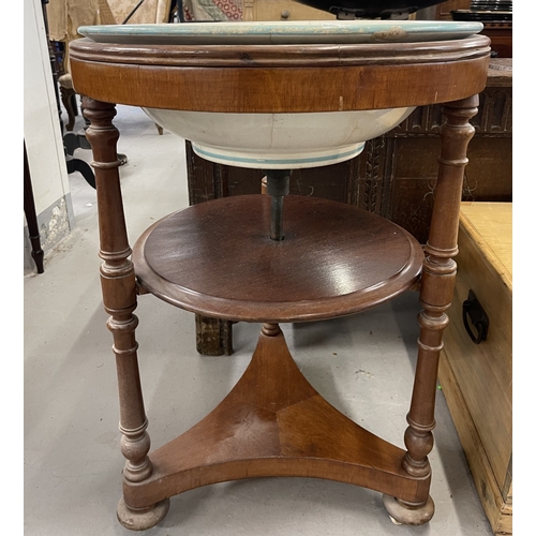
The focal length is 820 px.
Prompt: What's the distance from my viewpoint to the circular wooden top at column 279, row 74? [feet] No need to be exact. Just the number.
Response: 3

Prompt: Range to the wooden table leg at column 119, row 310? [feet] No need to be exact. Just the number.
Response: 4

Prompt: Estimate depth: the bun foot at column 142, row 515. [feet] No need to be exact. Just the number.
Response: 4

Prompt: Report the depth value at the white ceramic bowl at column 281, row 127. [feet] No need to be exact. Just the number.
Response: 3

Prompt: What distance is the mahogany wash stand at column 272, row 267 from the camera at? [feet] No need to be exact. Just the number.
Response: 4

